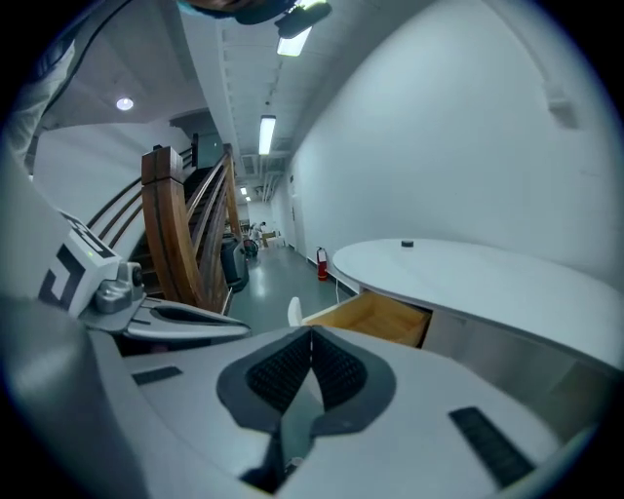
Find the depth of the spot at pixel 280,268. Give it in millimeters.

2683mm

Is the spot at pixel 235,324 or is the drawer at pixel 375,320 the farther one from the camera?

The drawer at pixel 375,320

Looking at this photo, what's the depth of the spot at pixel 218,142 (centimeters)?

356.9cm

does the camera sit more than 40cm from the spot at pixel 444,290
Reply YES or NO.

NO

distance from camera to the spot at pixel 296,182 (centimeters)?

270.5cm

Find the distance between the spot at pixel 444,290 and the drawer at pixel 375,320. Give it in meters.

0.305m

